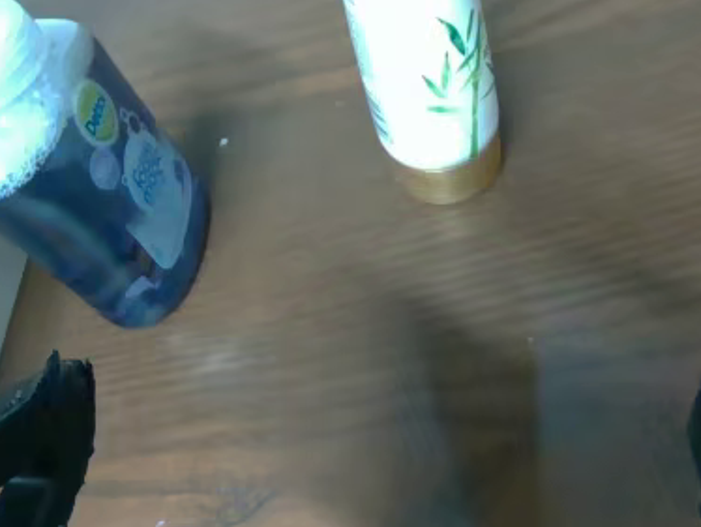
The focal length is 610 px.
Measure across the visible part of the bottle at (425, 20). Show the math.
Physical size ≈ 4.2 cm
Edges: (351, 38), (480, 8)
Size in the image = √((480 - 351)² + (38 - 8)²) = 132 px
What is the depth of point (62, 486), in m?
0.09
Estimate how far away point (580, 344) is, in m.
0.21
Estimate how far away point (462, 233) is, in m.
0.24
